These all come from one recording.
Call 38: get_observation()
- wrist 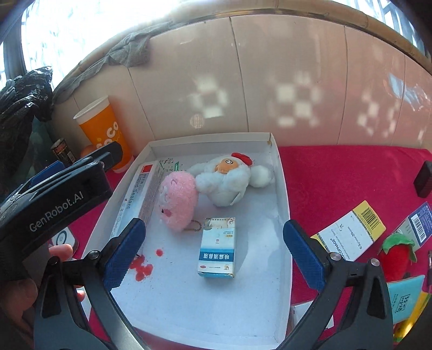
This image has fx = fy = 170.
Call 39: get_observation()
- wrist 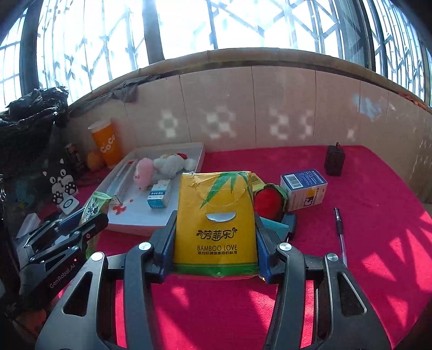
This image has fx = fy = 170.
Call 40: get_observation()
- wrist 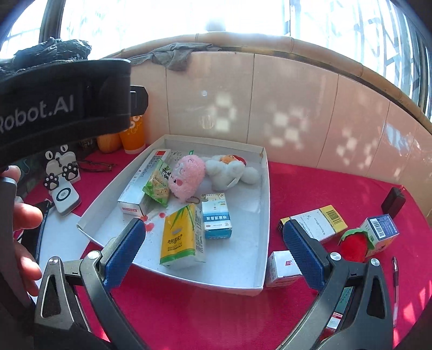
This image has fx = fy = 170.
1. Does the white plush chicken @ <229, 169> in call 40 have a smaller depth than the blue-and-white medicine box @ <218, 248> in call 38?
no
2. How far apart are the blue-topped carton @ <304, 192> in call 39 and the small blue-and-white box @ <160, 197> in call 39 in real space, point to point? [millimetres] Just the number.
272
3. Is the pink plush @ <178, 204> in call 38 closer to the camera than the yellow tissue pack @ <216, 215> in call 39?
no
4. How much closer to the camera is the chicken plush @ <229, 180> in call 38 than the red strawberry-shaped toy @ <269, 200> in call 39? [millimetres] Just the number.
71
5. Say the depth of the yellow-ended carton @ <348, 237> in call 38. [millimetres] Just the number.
134
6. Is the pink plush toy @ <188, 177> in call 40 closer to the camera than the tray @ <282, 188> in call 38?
no
